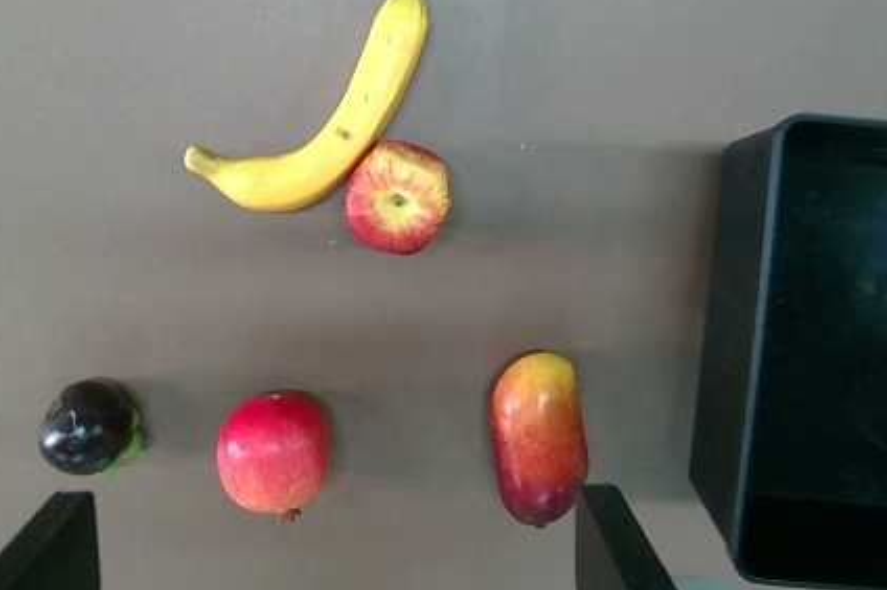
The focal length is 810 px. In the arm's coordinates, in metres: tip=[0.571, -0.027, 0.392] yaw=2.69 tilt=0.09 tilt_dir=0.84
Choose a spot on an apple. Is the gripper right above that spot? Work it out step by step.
Apple: pixel (396, 195)
Spot straight below the gripper: (391, 203)
Offset right in the image ≈ 0.003 m
Offset up in the image ≈ 0.005 m
Image right, in the arm's axes = (cos(yaw), sin(yaw)) = (cos(2.69), sin(2.69)) = (-0.900, 0.436)
Image up, in the arm's axes = (-sin(yaw), cos(yaw)) = (-0.436, -0.900)
Move = offset right * image right + offset up * image up = 0.003 * (-0.900, 0.436) + 0.005 * (-0.436, -0.900) = (-0.005, -0.003) m
Goal = tip + move = (0.571, -0.027) + (-0.005, -0.003) = (0.566, -0.030) m
Distance to move = sqrt((-0.005)^2 + (-0.003)^2) = 0.006 m
Lined up (within 0.02 m)? 0.006 < 0.02, so yes
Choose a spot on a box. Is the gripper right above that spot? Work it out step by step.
Box: pixel (722, 339)
Spot straight below the gripper: (391, 203)
Offset right in the image ≈ 0.210 m
Offset up in the image ≈ -0.093 m
Image right, in the arm's axes = (cos(yaw), sin(yaw)) = (cos(2.69), sin(2.69)) = (-0.900, 0.436)
Image up, in the arm's axes = (-sin(yaw), cos(yaw)) = (-0.436, -0.900)
Move = offset right * image right + offset up * image up = 0.210 * (-0.900, 0.436) + (-0.093) * (-0.436, -0.900) = (-0.148, 0.175) m
Goal = tip + move = (0.571, -0.027) + (-0.148, 0.175) = (0.423, 0.148) m
Distance to move = sqrt((-0.148)^2 + 0.175^2) = 0.229 m
Lined up (within 0.02 m)? 0.229 >= 0.02, so no
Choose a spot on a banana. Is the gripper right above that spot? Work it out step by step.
Banana: pixel (331, 132)
Spot straight below the gripper: (391, 203)
Offset right in the image ≈ -0.038 m
Offset up in the image ≈ 0.040 m
Image right, in the arm's axes = (cos(yaw), sin(yaw)) = (cos(2.69), sin(2.69)) = (-0.900, 0.436)
Image up, in the arm's axes = (-sin(yaw), cos(yaw)) = (-0.436, -0.900)
Move = offset right * image right + offset up * image up = -0.038 * (-0.900, 0.436) + 0.040 * (-0.436, -0.900) = (0.017, -0.053) m
Goal = tip + move = (0.571, -0.027) + (0.017, -0.053) = (0.588, -0.080) m
Distance to move = sqrt(0.017^2 + (-0.053)^2) = 0.056 m
Lined up (within 0.02 m)? 0.056 >= 0.02, so no
